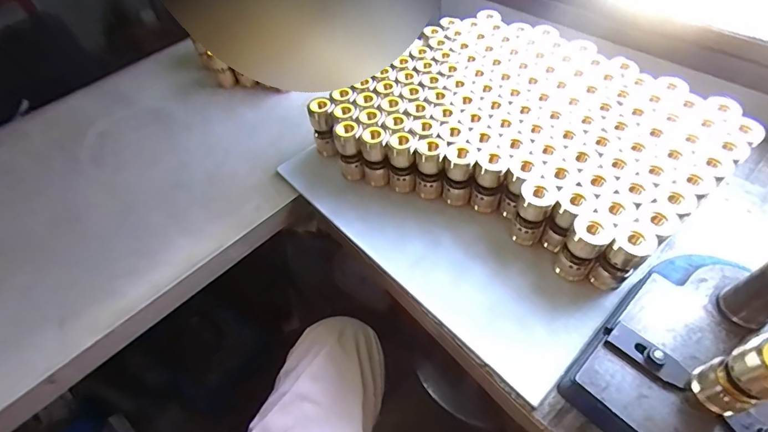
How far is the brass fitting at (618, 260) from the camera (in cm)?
47.5
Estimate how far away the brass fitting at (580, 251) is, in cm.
48.7
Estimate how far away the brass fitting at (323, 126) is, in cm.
64.0
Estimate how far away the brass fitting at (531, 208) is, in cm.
52.4
